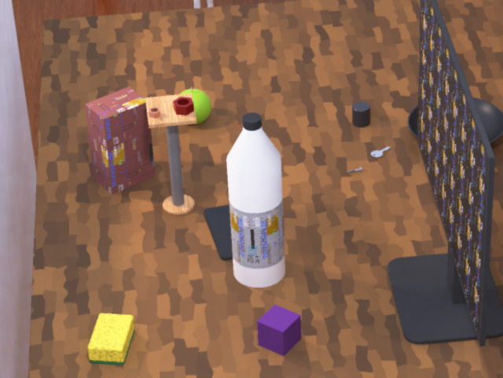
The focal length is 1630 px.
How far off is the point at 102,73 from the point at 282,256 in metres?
0.78

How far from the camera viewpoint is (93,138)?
9.704ft

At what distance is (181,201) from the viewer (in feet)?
9.60

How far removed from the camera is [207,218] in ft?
9.50

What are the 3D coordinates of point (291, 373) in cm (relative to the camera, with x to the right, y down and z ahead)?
(6.4, 29.0, 256.5)

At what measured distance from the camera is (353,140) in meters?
3.09

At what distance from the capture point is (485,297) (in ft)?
7.71

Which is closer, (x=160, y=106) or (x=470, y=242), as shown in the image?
(x=470, y=242)

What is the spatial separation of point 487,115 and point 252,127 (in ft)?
2.24

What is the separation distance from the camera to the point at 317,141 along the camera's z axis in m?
3.10

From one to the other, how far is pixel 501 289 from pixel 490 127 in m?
0.47

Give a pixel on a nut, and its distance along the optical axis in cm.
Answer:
(183,105), 279.6 cm

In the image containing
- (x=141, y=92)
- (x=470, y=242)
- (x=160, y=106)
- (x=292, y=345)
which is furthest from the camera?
(x=141, y=92)

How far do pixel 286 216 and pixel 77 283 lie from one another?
0.40 meters

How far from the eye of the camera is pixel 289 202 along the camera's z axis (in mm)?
2938

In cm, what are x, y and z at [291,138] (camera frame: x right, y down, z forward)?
(7.7, -9.7, 310.8)

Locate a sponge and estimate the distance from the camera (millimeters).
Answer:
(111, 339), 2598 millimeters

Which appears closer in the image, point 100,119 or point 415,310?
point 415,310

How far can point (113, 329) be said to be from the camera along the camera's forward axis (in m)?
2.62
